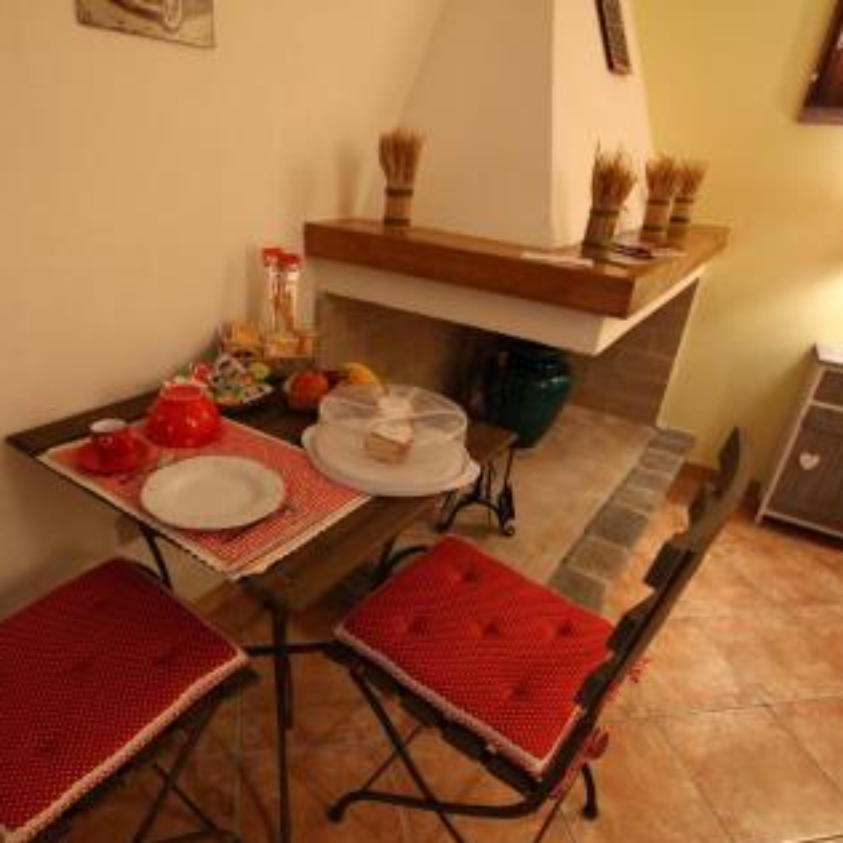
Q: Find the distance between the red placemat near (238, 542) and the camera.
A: 91.4 cm
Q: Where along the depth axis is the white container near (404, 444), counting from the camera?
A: 107.1 cm
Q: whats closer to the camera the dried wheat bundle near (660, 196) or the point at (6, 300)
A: the point at (6, 300)
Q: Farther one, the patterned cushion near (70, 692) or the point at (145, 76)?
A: the point at (145, 76)
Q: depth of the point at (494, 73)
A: 153.4 cm
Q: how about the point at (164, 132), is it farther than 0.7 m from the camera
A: yes
